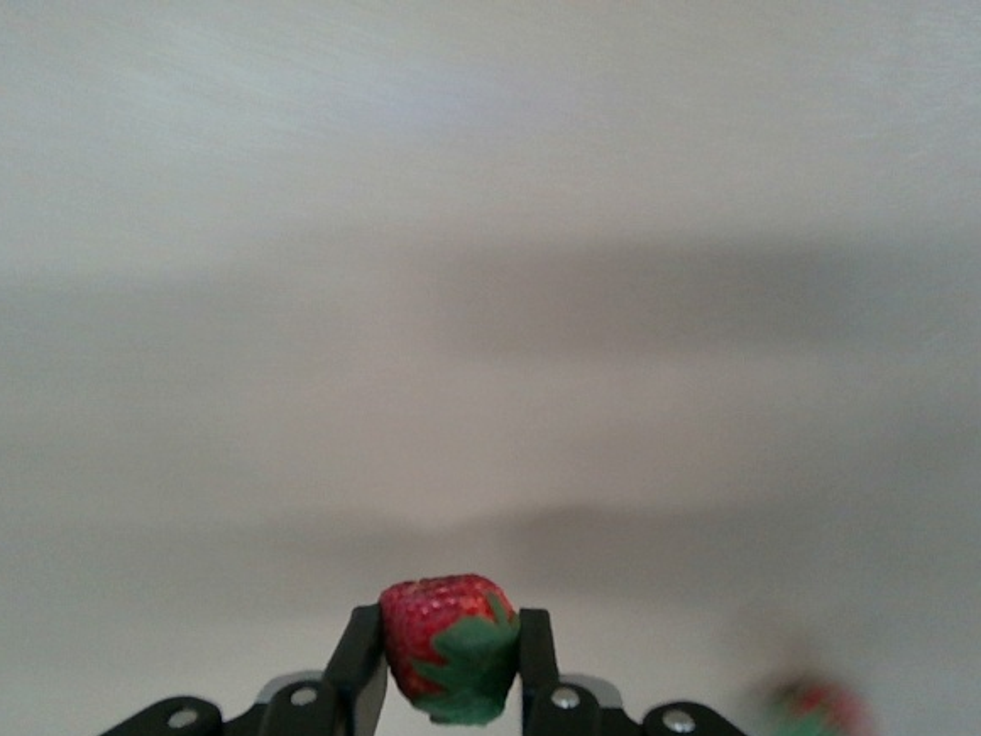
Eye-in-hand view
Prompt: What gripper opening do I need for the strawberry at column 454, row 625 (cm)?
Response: about 2.9 centimetres

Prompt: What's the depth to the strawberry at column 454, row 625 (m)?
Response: about 0.138 metres

